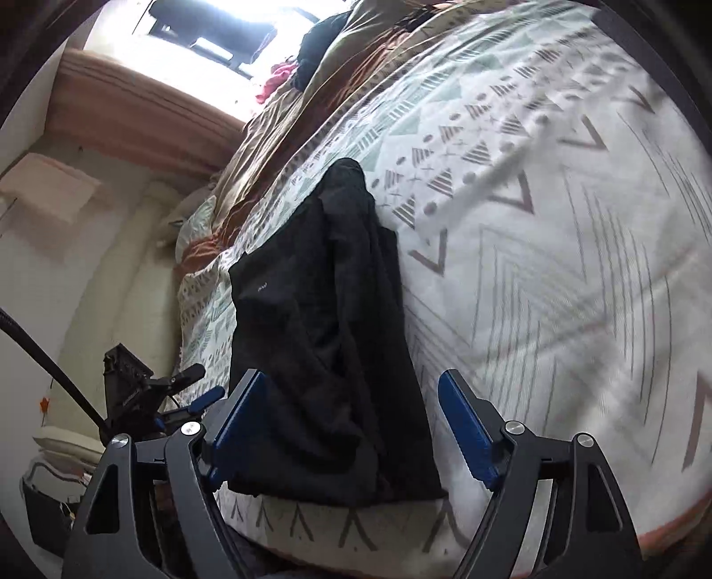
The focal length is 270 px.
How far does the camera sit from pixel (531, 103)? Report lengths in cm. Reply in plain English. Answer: The depth is 18.5 centimetres.
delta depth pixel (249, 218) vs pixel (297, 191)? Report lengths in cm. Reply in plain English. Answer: It's 24.7 centimetres farther away.
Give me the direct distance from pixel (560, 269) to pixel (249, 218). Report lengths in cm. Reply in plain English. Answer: About 90.7 centimetres.
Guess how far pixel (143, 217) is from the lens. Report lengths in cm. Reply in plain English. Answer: Around 137.8 centimetres.
